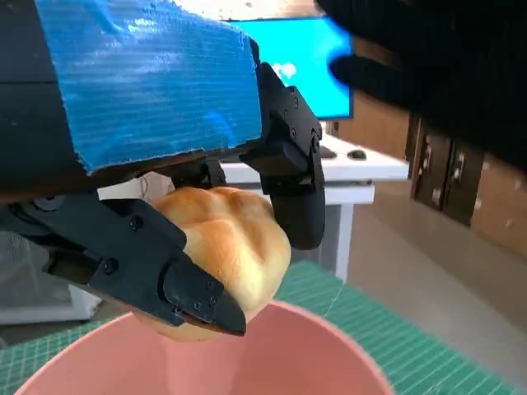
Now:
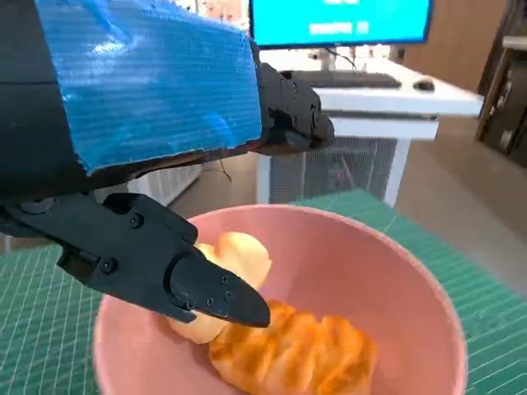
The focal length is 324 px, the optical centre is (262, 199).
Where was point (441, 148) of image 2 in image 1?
[382, 208]
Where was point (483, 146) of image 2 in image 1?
[419, 202]
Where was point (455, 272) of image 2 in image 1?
[407, 342]
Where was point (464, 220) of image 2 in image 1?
[414, 275]
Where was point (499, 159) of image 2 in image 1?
[434, 214]
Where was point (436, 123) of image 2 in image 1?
[372, 187]
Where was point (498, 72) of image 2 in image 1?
[419, 139]
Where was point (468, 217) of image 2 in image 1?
[417, 272]
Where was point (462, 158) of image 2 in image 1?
[403, 215]
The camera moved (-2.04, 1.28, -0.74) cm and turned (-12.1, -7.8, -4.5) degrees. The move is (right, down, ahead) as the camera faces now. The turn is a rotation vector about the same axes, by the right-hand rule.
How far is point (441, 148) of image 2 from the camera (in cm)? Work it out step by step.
In image 1: (382, 208)
Lens distortion: small
Without the rotation = (382, 208) rotated by (12.1, 7.8, 4.5) degrees = (439, 149)
Disparity in x = 439 − 441 = -2 px, too small to triangulate
Depth ≈ 274.1 cm
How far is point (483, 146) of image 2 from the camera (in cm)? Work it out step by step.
In image 1: (419, 202)
Lens distortion: small
Without the rotation = (419, 202) rotated by (12.1, 7.8, 4.5) degrees = (483, 146)
Disparity in x = 483 − 483 = 0 px, too small to triangulate
Depth ≈ 279.0 cm
